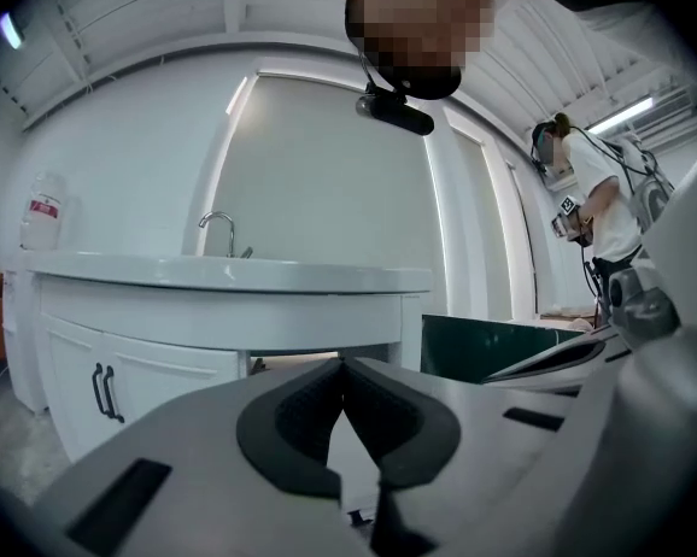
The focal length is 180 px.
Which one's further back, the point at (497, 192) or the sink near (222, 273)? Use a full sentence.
Between the point at (497, 192) and the sink near (222, 273), the more distant from the lens is the point at (497, 192).
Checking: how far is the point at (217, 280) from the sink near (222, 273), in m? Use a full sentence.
Going straight from the point at (217, 280) to the sink near (222, 273) covers 0.013 m.
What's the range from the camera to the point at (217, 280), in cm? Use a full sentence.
From where the picture was taken, the point at (217, 280) is about 23.1 cm away.
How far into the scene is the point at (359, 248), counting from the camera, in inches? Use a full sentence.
The distance from the camera to the point at (359, 248) is 40.3 in.
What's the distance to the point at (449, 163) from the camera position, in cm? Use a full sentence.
Relative to the camera, the point at (449, 163) sits at a depth of 117.2 cm.
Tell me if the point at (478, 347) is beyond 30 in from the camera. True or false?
False
